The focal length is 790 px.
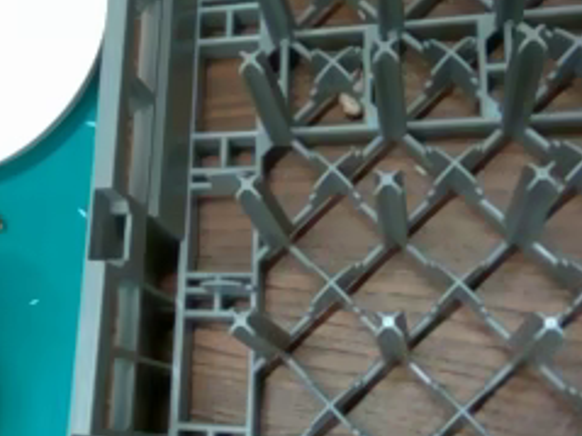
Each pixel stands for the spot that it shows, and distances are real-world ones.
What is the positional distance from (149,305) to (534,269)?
169mm

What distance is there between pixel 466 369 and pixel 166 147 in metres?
0.165

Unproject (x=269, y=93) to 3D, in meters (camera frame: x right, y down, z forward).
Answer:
(-0.011, -0.052, 0.339)

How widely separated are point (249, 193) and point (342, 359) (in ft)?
0.335

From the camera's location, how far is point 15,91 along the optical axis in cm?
43.6

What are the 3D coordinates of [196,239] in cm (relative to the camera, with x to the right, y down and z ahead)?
(-4.8, 1.1, 38.8)

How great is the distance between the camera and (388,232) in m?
0.352

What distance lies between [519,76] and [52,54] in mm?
252

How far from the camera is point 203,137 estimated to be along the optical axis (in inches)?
15.49

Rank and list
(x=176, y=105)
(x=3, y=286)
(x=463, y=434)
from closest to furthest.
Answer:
(x=463, y=434) → (x=176, y=105) → (x=3, y=286)

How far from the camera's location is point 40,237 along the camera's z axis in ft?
1.350

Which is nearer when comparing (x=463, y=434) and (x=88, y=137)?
(x=463, y=434)

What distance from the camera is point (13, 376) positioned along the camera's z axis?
392 millimetres

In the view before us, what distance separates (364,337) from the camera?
1.206 ft

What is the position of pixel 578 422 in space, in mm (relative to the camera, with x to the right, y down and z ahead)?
(116, 84, 343)

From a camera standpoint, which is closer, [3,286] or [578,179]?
[578,179]

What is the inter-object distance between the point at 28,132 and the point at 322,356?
0.203 meters

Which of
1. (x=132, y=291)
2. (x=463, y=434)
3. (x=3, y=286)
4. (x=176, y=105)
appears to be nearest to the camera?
(x=132, y=291)

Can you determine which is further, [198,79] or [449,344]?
[198,79]

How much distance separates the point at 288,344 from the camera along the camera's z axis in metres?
0.366

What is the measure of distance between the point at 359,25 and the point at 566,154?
11.3 cm

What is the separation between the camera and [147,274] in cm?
34.7

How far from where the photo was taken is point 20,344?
0.397 meters
